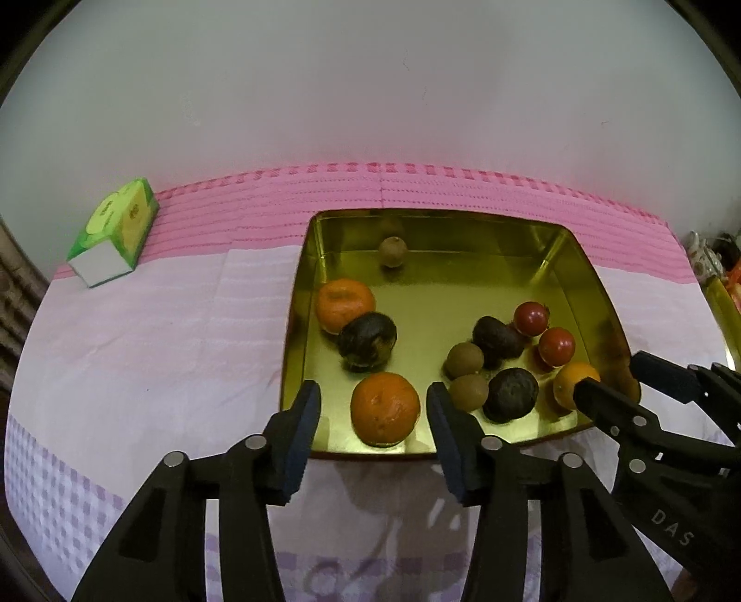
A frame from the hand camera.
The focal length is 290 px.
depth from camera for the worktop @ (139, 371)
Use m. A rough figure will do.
Around 0.18 metres
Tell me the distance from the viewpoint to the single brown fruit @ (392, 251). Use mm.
Around 229 millimetres
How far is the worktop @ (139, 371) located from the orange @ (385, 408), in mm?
Around 214 millimetres
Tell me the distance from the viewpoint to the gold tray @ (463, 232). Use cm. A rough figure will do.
Around 23 centimetres
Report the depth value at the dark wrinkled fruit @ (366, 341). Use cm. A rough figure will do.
Around 17 centimetres
